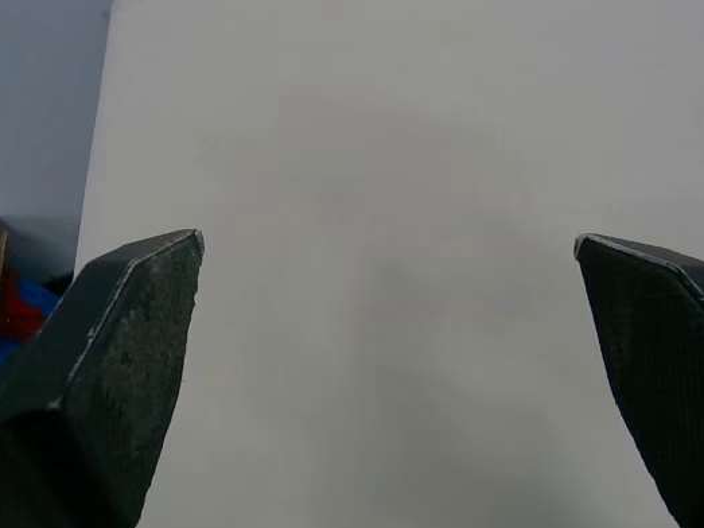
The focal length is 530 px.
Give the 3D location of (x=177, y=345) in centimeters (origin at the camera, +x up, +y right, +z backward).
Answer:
(-1.3, -2.8, -8.6)

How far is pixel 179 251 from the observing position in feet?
0.288

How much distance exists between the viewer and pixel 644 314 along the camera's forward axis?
0.077m

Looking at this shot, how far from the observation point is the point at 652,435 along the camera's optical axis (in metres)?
0.073

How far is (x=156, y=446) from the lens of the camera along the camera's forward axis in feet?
0.248

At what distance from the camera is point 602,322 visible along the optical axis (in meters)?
0.090

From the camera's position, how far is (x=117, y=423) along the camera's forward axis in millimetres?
64

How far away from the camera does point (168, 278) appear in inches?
3.24

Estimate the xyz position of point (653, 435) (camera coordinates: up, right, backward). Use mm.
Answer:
(-24, 43, -73)

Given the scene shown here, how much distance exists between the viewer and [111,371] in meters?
0.062

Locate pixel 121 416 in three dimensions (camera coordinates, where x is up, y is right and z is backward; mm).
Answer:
(-19, -28, -65)

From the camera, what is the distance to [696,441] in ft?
0.211
